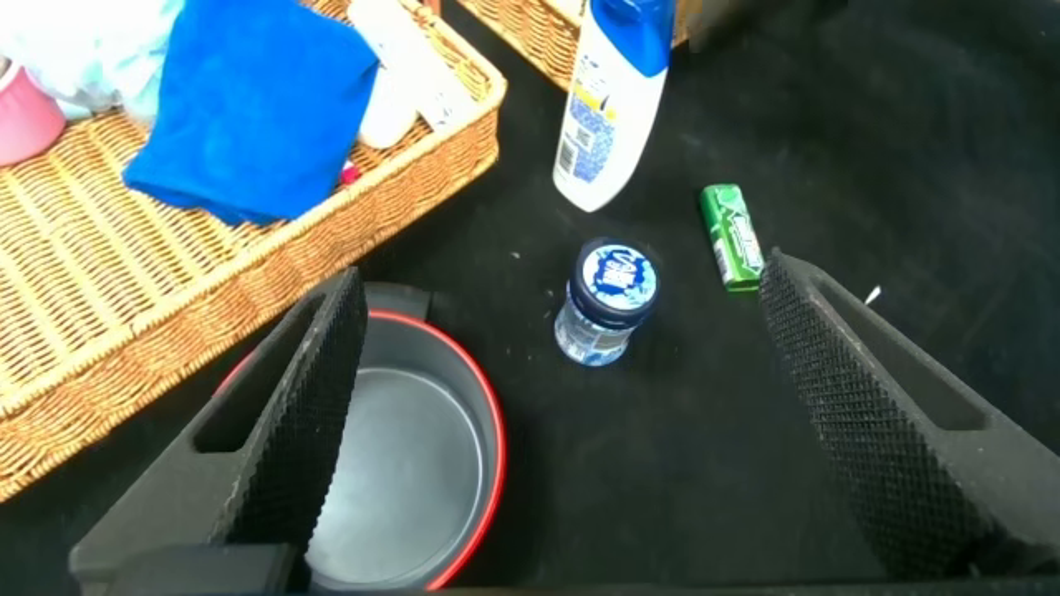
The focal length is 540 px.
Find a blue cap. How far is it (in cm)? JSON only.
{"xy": [613, 280], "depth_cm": 28.5}
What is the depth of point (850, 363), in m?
0.092
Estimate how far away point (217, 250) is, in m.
0.359
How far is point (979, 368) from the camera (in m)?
0.371
